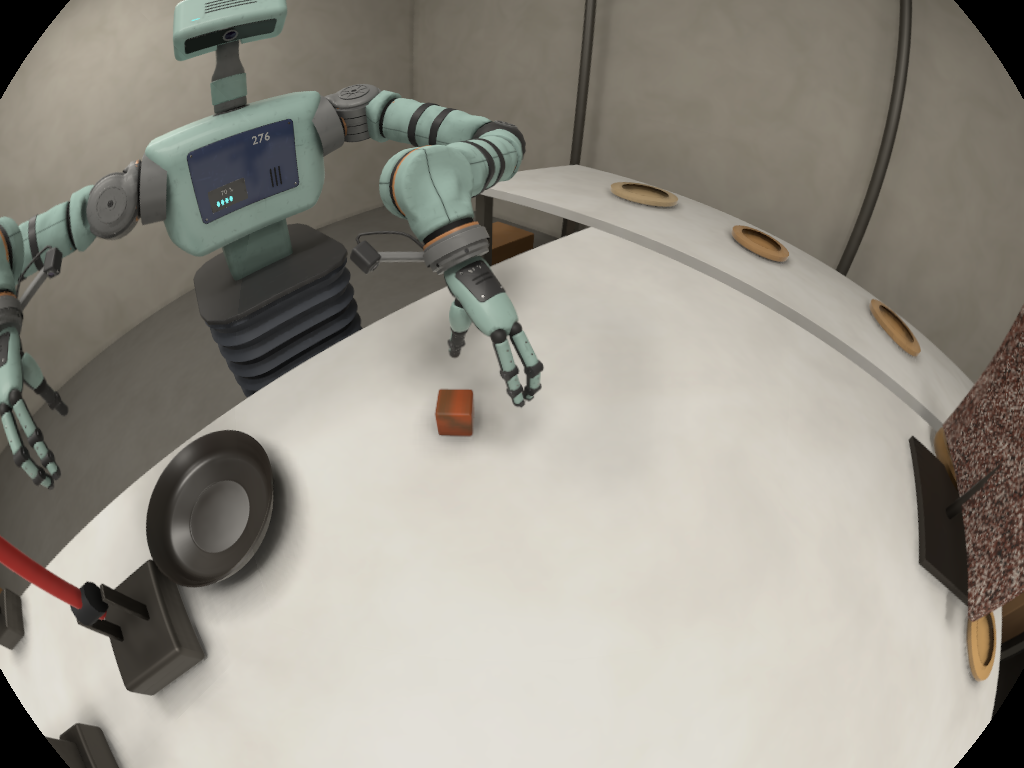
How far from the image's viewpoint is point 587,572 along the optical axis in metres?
0.328

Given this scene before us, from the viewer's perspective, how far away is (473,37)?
2.119 metres

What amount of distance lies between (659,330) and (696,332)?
3.54 inches

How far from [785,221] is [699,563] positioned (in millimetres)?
2333

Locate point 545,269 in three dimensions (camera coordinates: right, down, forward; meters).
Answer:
(0.078, -0.266, 0.790)

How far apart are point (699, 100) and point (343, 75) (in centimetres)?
322.2

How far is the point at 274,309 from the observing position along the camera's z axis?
1.656 feet

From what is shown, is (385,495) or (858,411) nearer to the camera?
(385,495)

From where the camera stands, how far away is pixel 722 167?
1700 millimetres

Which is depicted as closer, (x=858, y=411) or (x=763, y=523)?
(x=763, y=523)

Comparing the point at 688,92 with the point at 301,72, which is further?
the point at 301,72

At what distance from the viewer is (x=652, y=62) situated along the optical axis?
1.525 meters

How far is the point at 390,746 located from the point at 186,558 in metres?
0.318

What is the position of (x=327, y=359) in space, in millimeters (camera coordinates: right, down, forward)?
(-311, -41, 539)

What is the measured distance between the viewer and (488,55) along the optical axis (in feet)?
7.156

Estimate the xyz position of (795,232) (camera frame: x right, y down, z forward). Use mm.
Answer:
(1798, -961, 1583)

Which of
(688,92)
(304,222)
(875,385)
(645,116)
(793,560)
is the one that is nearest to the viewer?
(793,560)

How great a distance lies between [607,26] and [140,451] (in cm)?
395.9

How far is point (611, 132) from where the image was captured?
2.059 m

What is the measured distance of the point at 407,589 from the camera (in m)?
0.305

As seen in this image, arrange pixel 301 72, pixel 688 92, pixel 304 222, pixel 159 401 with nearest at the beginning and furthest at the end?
pixel 159 401, pixel 688 92, pixel 301 72, pixel 304 222

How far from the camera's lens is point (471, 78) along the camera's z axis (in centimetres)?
243.7

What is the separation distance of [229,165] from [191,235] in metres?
0.130
